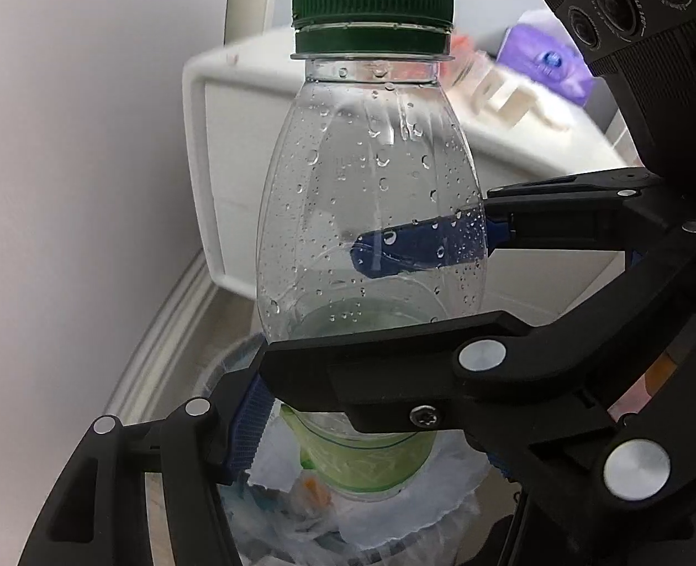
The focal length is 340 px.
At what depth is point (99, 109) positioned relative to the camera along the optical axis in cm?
25.9

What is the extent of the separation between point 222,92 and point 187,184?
31.3 cm

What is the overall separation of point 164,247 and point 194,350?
0.18 meters

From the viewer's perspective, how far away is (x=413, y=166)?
0.08 m

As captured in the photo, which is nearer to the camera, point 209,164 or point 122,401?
point 209,164

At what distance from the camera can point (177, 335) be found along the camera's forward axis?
0.51 m

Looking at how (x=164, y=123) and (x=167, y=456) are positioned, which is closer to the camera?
(x=167, y=456)

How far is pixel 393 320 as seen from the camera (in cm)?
8.4

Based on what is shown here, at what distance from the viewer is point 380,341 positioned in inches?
2.70

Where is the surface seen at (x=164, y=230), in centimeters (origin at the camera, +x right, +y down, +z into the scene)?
(-29.9, -8.0, 49.1)

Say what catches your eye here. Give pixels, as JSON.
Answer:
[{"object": "dark green cap", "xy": [372, 5]}, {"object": "pale green label", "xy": [366, 464]}, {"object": "thin plastic bag", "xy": [349, 547]}]

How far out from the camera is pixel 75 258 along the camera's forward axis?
0.990 feet

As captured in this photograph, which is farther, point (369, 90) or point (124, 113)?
point (124, 113)

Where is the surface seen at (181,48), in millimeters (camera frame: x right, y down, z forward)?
(-237, -314, 344)

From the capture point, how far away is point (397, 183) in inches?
3.00

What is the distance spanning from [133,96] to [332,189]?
1.296ft

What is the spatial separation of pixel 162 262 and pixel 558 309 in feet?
1.92

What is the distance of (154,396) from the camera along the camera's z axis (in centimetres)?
46.2
